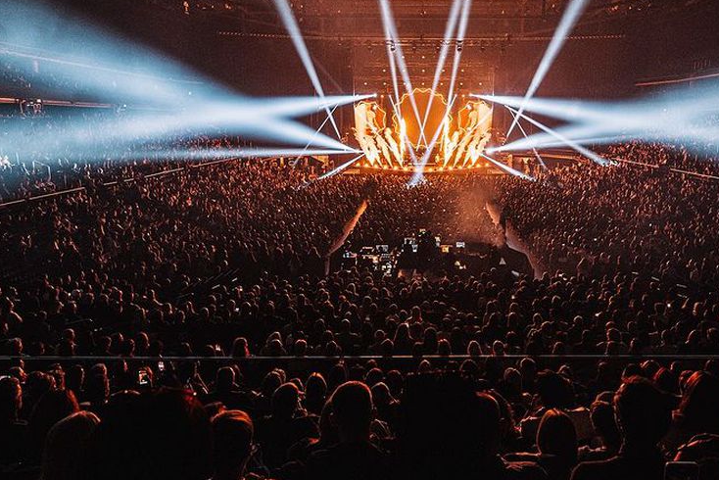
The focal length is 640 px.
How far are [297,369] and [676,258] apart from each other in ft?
29.8

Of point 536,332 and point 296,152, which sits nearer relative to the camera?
point 536,332

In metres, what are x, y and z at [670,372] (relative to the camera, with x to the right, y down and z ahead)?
(2.68, 1.15, 5.32)

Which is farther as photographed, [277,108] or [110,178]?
[277,108]

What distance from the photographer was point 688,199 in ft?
58.9

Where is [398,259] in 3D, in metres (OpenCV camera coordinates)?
(0.92, 0.43, 14.71)

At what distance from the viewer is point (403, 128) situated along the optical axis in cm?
3431

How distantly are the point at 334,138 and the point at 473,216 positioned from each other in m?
13.8

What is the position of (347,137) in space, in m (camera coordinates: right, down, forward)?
(-0.60, -5.58, 34.79)

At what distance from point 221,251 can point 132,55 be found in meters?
12.2

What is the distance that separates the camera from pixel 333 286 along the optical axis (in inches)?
410

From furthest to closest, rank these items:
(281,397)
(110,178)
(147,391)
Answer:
(110,178) > (281,397) > (147,391)

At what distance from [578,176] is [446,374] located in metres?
23.7

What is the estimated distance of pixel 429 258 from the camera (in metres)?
14.7

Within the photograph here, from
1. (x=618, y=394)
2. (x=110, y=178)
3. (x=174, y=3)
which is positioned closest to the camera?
(x=618, y=394)

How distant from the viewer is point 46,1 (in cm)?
1727

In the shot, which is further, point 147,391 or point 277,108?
point 277,108

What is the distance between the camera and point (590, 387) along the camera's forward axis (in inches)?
237

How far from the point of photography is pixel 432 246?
582 inches

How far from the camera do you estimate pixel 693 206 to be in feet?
56.8

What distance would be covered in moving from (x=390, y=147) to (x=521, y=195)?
14.6 meters

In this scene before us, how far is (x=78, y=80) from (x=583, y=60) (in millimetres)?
20846

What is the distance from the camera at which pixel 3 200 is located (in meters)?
15.7
